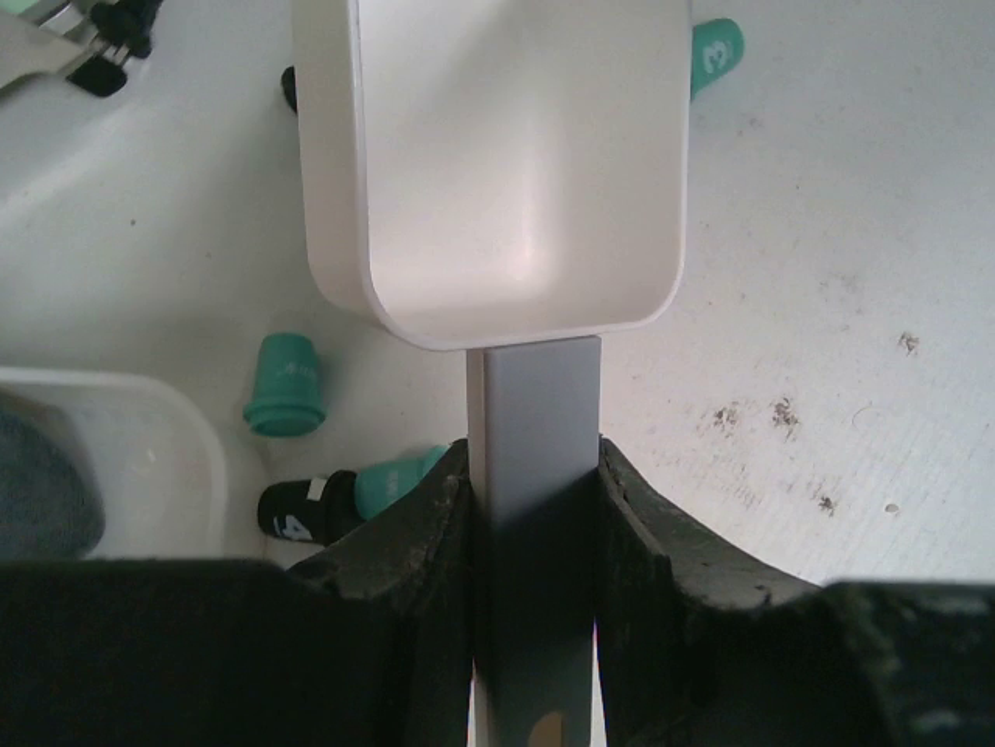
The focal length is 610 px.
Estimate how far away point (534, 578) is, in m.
0.115
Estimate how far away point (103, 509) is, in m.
0.295
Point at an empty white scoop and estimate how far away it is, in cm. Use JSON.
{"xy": [513, 170], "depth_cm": 15.0}
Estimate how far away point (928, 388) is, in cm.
26.9
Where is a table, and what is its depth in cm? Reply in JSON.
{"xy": [810, 282], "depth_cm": 28.5}
